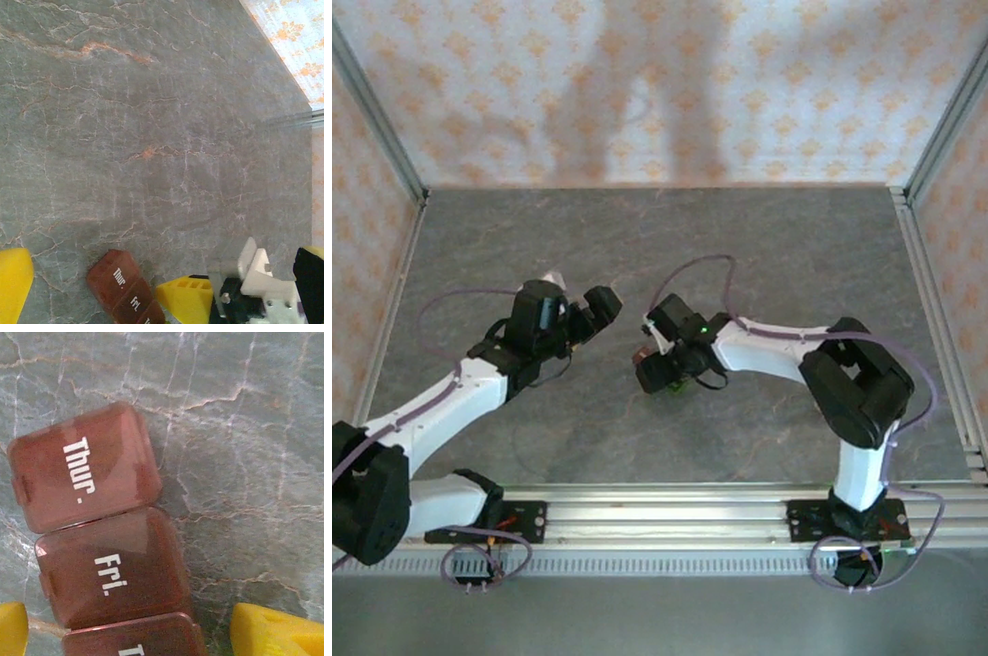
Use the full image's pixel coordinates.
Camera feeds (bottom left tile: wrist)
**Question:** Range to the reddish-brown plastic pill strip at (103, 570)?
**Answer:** 80 millimeters

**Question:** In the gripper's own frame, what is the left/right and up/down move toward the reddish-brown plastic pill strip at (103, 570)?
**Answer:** 7 millimeters left / 22 millimeters up

